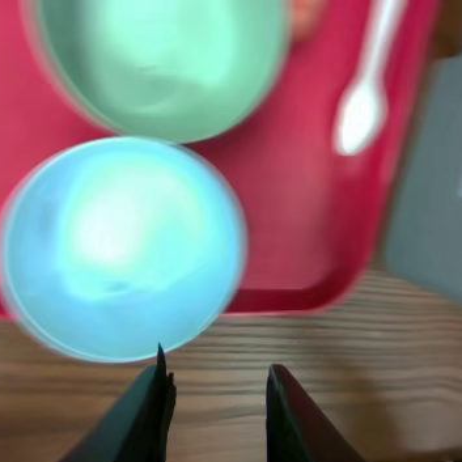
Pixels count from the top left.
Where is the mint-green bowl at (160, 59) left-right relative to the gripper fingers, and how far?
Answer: Left: 3.3 centimeters
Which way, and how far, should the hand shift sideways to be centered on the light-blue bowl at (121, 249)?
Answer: Left: 5.7 centimeters
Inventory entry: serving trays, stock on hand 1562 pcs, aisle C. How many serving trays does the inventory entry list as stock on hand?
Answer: The entry lists 1562 pcs of serving trays on hand.
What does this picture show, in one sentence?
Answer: It is a slightly blurry view of a gripper near a red tray with two bowls and a white utensil on a wood-grain surface.
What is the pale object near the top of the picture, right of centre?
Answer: A white utensil, like a spoon
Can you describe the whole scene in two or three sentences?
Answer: Two bowls, one green and one light blue, sit at the left, on or overlapping a red tray that also holds a white utensil. The tray rests on a wood-grain surface, with a flat grey object off to the right. The dark tips of a gripper reach in from the bottom edge.
